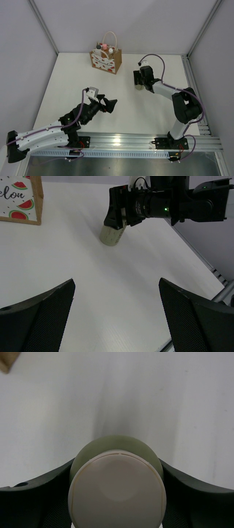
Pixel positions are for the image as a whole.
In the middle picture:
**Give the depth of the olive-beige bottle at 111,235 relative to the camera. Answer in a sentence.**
The depth of the olive-beige bottle at 111,235 is 44.8 centimetres.

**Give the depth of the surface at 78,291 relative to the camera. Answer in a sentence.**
The depth of the surface at 78,291 is 36.9 centimetres.

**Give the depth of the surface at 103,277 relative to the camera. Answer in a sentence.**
The depth of the surface at 103,277 is 41.8 centimetres.

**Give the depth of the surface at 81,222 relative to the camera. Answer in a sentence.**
The depth of the surface at 81,222 is 51.2 centimetres.

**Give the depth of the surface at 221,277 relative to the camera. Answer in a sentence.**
The depth of the surface at 221,277 is 67.1 centimetres.

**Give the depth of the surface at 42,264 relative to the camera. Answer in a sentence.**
The depth of the surface at 42,264 is 37.4 centimetres.

